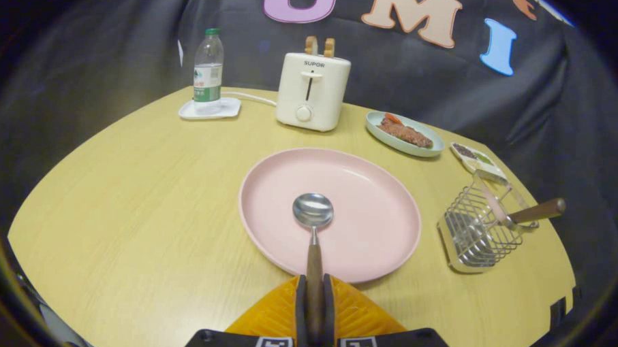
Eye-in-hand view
Operator: Can you tell how far the surface at (x=473, y=314) is from the camera in millimetres? Just the number.
Robot: 133
Operator: What depth does the camera see the white toaster at in millimetres? Just the number.
Robot: 364
Operator: Point to a pink plate, then give the depth in millimetres.
Robot: (x=368, y=182), 292 mm
Operator: Find the spoon. Give the pixel, then the depth in millimetres.
Robot: (x=314, y=216), 215 mm
